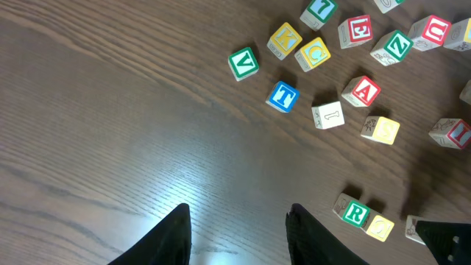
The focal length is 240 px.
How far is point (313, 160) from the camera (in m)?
0.340
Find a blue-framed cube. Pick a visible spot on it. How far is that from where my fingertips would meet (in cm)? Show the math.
Where the fingertips would meet: pixel (234, 217), depth ≈ 9.5 cm
Blue-framed cube: pixel (283, 96), depth ≈ 30.0 cm
Ahead = object depth - fingertip depth = 30.0 - 9.5 = 20.5 cm
Right of the fingertips ≈ 5.9 cm
Down from the fingertips ≈ -8.0 cm
Distance = √(ahead² + right² + down²) = √(20.5² + 5.9² + (-8.0)²) = 22.8 cm
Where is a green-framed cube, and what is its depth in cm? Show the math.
Pixel: (244, 66)
Edges: (237, 51), (249, 76)
Apparent size = √((249 - 237)² + (76 - 51)²) = 28 px
Physical size ≈ 3.3 cm
Depth = focal length · physical size / apparent size = 240 · 3.3 / 28 = 28.3 cm
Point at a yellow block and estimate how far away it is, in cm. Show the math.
Pixel: (381, 225)
Edges: (375, 238), (385, 219)
Apparent size = √((385 - 375)² + (238 - 219)²) = 21 px
Physical size ≈ 3.0 cm
Depth = focal length · physical size / apparent size = 240 · 3.0 / 21 = 34.3 cm
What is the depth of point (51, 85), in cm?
32.0
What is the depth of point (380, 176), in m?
0.344
